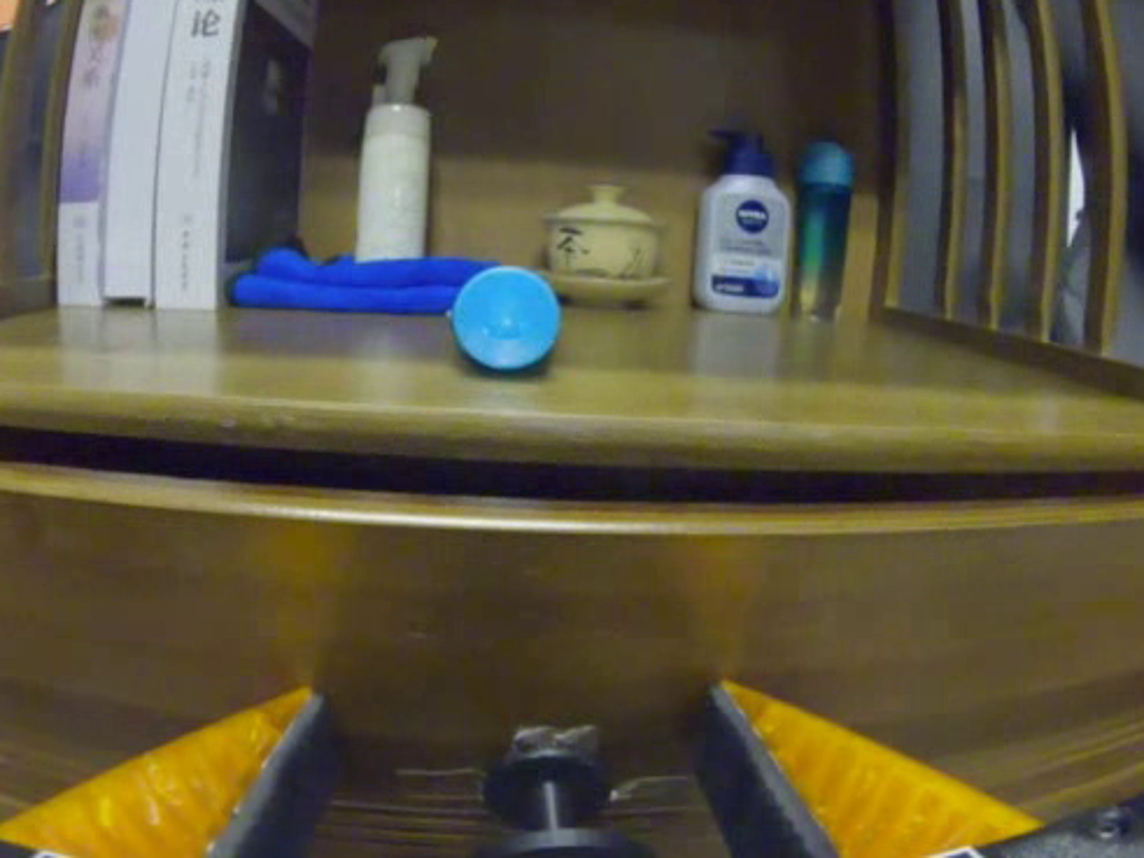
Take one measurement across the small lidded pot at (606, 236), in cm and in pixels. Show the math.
True size ≈ 7.4 cm
Edges: (543, 248), (662, 244)
Size in the image = √((662 - 543)² + (248 - 244)²) = 119 px
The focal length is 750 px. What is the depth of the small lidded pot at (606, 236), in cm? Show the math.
Distance from the camera = focal length · true size / size in the image = 750 · 7.4 / 119 = 46.6 cm
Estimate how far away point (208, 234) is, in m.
0.361
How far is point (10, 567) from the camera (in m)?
0.137
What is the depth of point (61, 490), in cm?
13.5
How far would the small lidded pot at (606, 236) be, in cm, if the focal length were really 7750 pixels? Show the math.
Distance from the camera = focal length · true size / size in the image = 7750 · 7.4 / 119 = 481.9 cm
